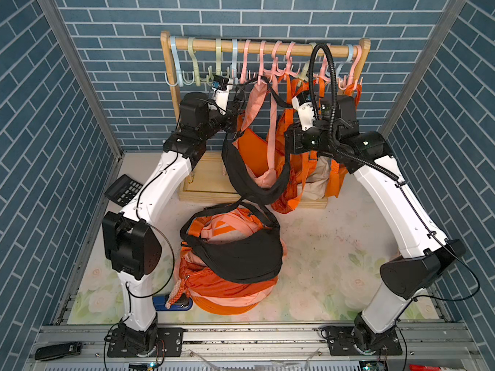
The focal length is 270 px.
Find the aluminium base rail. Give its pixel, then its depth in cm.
(435, 358), 77.3 cm
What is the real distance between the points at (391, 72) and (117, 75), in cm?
99.9
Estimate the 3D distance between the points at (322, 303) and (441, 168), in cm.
57.4
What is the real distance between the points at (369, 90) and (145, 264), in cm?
99.6
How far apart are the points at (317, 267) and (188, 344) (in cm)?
46.3
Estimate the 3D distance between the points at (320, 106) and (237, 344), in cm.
67.7
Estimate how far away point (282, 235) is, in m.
0.97
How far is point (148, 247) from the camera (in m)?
0.50
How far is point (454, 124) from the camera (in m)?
0.81
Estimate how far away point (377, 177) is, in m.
0.48
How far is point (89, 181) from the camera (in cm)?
103.0
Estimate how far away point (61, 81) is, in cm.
87.5
